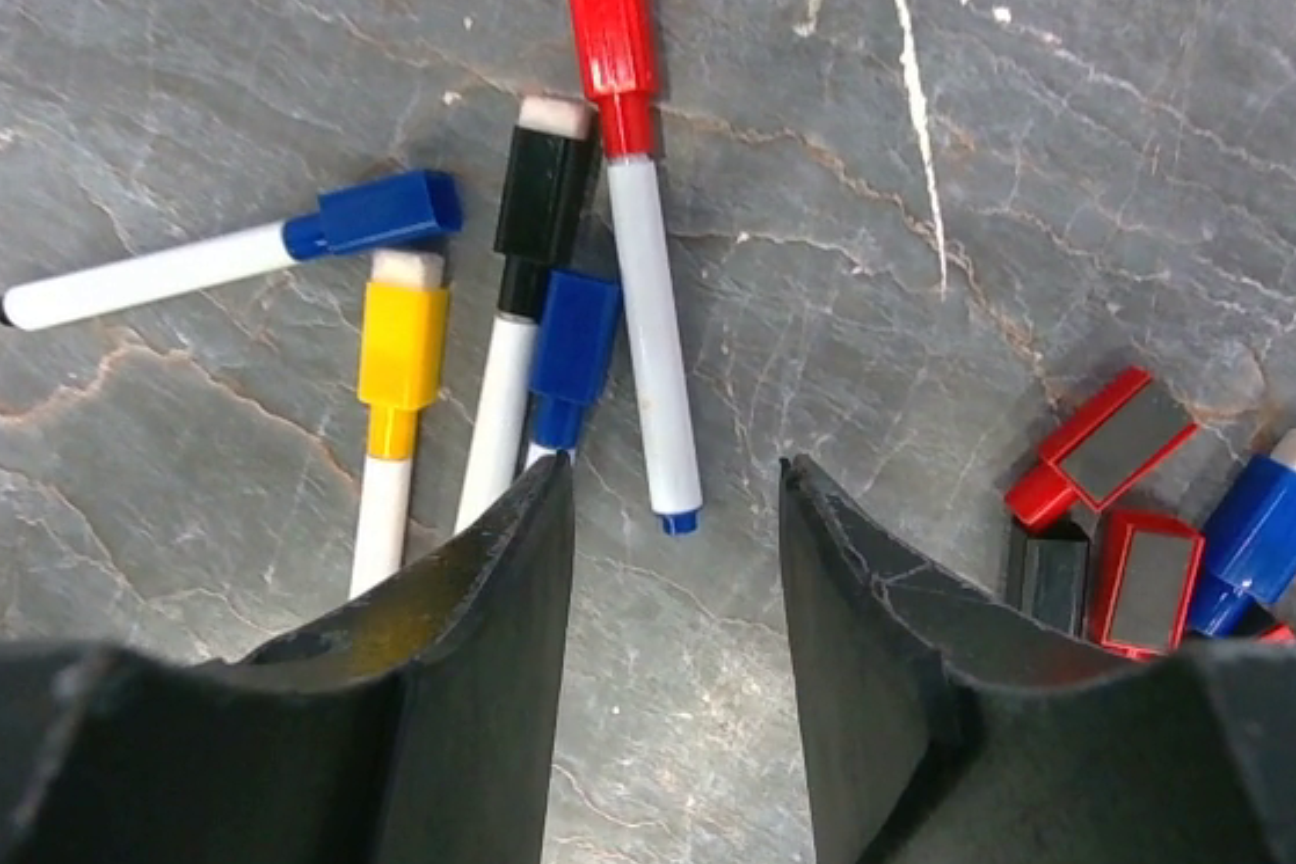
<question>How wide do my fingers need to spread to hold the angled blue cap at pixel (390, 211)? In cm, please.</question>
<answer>1.2 centimeters</answer>
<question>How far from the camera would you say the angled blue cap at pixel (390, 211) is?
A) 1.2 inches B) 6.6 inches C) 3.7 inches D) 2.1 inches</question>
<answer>B) 6.6 inches</answer>
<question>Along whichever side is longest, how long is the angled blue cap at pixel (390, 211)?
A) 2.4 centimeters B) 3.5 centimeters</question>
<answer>B) 3.5 centimeters</answer>
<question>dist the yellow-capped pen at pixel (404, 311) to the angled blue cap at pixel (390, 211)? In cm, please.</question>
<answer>1.9 centimeters</answer>
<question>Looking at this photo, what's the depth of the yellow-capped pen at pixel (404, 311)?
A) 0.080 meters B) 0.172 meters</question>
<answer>B) 0.172 meters</answer>
